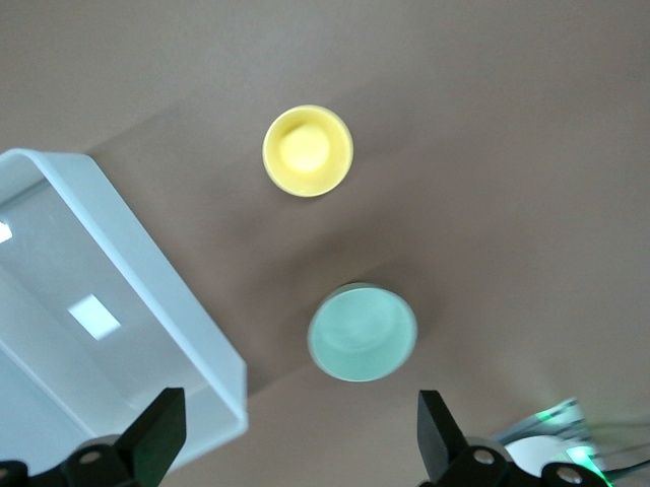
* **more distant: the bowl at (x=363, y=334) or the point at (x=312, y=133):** bowl at (x=363, y=334)
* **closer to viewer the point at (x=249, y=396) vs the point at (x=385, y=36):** point at (x=385, y=36)
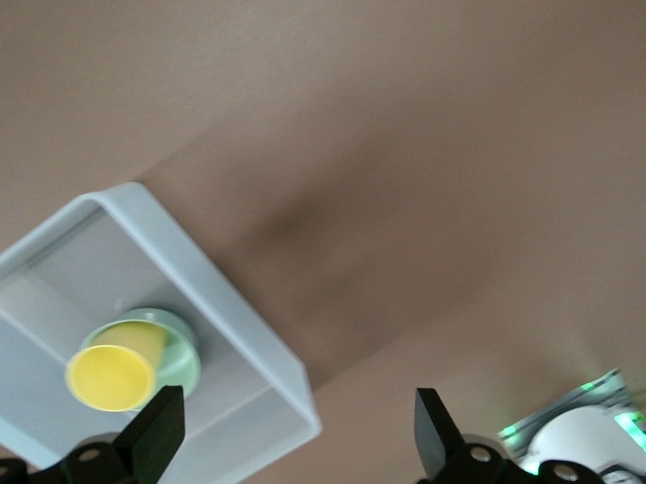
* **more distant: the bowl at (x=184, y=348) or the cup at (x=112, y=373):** bowl
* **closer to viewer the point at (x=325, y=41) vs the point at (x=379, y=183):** point at (x=325, y=41)
